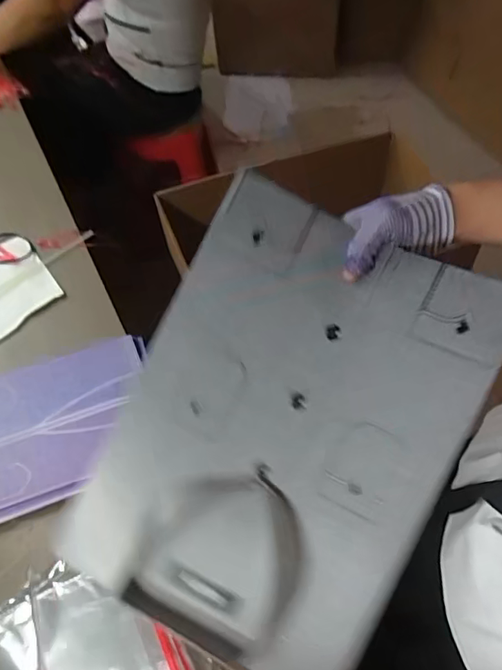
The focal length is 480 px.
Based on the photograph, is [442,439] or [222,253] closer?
[442,439]

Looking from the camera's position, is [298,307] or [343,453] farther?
[298,307]

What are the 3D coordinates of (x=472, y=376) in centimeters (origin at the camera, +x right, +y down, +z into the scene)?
(18.2, 3.6, 38.3)

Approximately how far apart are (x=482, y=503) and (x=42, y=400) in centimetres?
61.1

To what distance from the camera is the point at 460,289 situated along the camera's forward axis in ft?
1.32

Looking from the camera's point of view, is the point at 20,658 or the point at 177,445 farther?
the point at 20,658

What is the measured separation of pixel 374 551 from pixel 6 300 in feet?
2.45

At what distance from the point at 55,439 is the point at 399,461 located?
49.4 cm

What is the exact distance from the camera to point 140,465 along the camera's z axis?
428mm

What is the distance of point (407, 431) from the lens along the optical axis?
392mm

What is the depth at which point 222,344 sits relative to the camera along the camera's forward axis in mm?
447

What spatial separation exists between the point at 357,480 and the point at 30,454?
0.48m

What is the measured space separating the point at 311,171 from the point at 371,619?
3.800 ft

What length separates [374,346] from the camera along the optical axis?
422 millimetres

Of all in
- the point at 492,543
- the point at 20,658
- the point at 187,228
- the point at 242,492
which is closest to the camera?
the point at 492,543

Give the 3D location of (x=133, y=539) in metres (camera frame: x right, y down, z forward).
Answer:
(-0.103, 0.182, 0.409)

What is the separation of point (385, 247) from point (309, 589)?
304mm

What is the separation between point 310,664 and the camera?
35.5cm

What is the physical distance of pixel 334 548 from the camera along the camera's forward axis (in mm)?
386

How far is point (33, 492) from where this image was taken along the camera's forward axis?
62.2 cm

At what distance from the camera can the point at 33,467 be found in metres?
0.65

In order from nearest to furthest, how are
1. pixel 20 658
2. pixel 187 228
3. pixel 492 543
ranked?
pixel 492 543 < pixel 20 658 < pixel 187 228

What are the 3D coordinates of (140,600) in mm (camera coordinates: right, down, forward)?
(-96, 229, 390)
